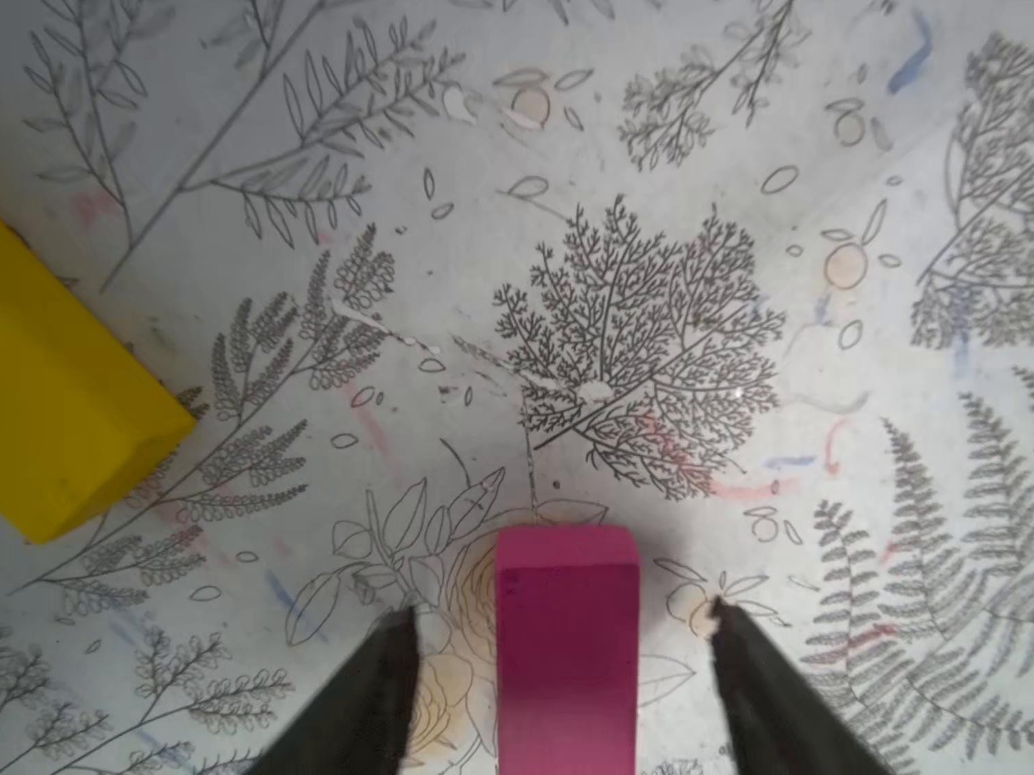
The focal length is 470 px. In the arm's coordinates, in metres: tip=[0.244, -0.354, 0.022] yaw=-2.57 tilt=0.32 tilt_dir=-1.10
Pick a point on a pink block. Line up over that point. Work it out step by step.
Pink block: pixel (567, 650)
Spot straight below the gripper: (555, 628)
Gap right in the picture ≈ 0.002 m
Gap up in the picture ≈ 0.002 m
Picture right, in the arm's axes = (cos(yaw), sin(yaw)) = (cos(-2.57), sin(-2.57)) = (-0.841, -0.541)
Picture up, in the arm's axes = (-sin(yaw), cos(yaw)) = (0.541, -0.841)
Move = gap right * picture right + gap up * picture up = 0.002 * (-0.841, -0.541) + 0.002 * (0.541, -0.841) = (-0.001, -0.003) m
Goal = tip + move = (0.244, -0.354) + (-0.001, -0.003) = (0.243, -0.357) m
Distance to move = sqrt((-0.001)^2 + (-0.003)^2) = 0.003 m
Lined up already (within 0.02 m)? 0.003 < 0.02, so yes
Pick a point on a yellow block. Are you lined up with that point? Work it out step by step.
Yellow block: pixel (9, 351)
Spot straight below the gripper: (555, 628)
Gap right in the picture ≈ -0.090 m
Gap up in the picture ≈ 0.056 m
Picture right, in the arm's axes = (cos(yaw), sin(yaw)) = (cos(-2.57), sin(-2.57)) = (-0.841, -0.541)
Picture up, in the arm's axes = (-sin(yaw), cos(yaw)) = (0.541, -0.841)
Move = gap right * picture right + gap up * picture up = -0.090 * (-0.841, -0.541) + 0.056 * (0.541, -0.841) = (0.106, 0.002) m
Goal = tip + move = (0.244, -0.354) + (0.106, 0.002) = (0.350, -0.352) m
Distance to move = sqrt(0.106^2 + 0.002^2) = 0.106 m
Lined up (within 0.02 m)? 0.106 >= 0.02, so no
